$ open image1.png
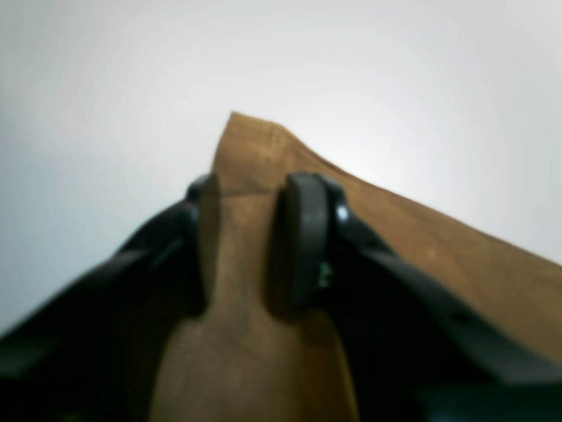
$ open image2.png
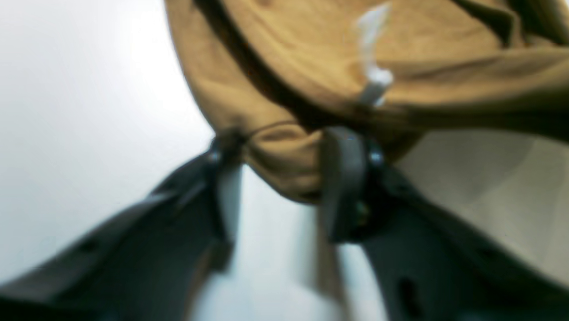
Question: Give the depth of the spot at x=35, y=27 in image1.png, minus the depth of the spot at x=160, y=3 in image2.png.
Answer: 0.027 metres

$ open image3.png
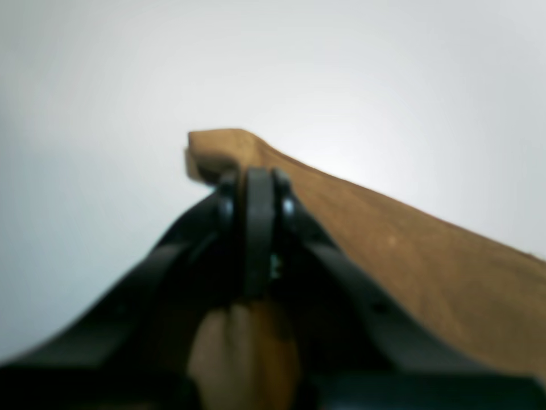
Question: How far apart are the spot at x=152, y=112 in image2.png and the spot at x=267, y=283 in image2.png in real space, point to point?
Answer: approx. 0.082 metres

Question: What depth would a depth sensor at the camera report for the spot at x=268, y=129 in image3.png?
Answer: approx. 0.137 metres

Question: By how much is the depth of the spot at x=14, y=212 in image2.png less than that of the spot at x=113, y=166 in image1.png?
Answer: 0.037 metres

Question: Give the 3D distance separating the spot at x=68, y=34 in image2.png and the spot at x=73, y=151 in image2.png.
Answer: approx. 0.048 metres

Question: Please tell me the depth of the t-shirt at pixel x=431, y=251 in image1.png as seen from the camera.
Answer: approx. 0.124 metres

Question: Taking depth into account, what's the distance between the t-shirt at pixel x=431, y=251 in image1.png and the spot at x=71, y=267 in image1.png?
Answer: approx. 0.136 metres

